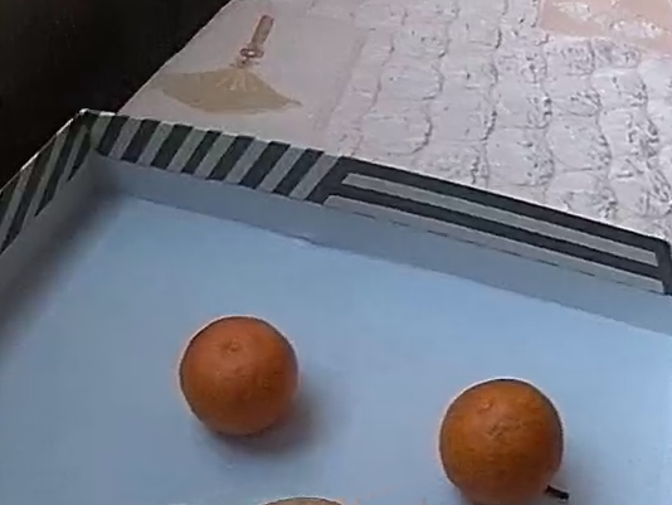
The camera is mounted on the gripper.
If the image were mirrored left to right before planning, on which side, left or right, would the shallow striped-rim white tray at <509, 219> appear?
[1] left
[2] right
-> 1
Pulling the shallow striped-rim white tray at <509, 219> toward the side edge of the photo it's farthest from: left or right?
[1] right
[2] left
-> 2
